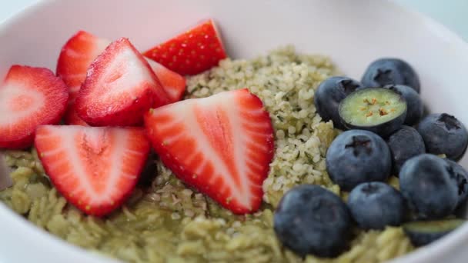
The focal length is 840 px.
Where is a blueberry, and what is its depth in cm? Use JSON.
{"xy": [312, 221], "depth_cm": 16.3}
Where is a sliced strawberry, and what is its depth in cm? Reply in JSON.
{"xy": [217, 145], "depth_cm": 18.7}
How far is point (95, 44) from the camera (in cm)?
21.2
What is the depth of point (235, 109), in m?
0.193
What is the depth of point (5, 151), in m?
0.192
